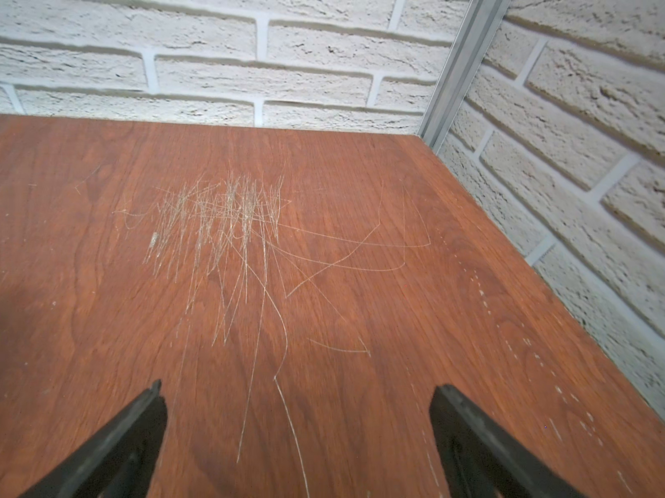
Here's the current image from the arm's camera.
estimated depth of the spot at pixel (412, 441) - 0.16 meters
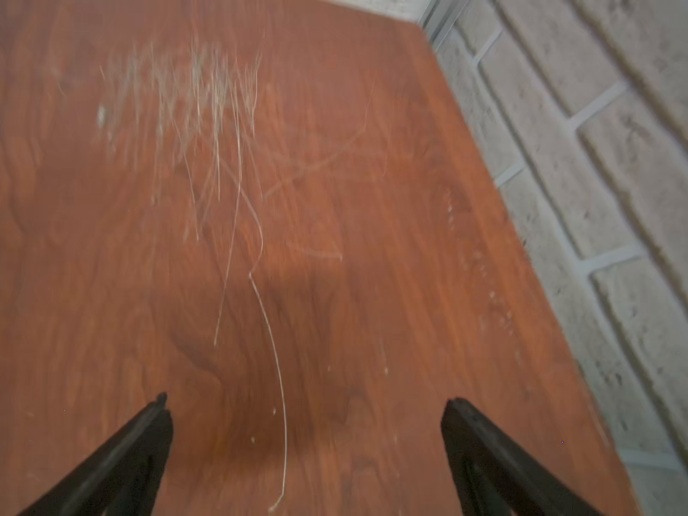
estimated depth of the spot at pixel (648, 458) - 0.26 meters
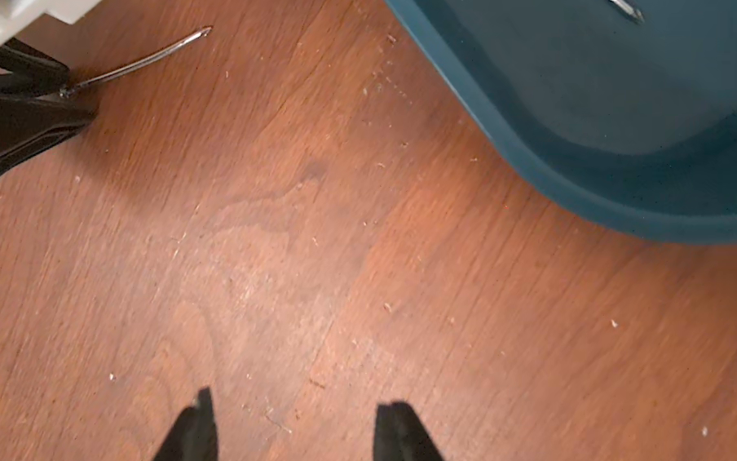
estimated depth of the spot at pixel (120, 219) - 0.23 meters
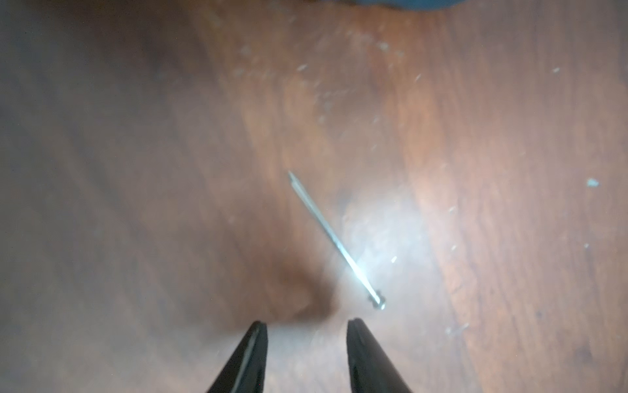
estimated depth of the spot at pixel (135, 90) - 0.09 meters
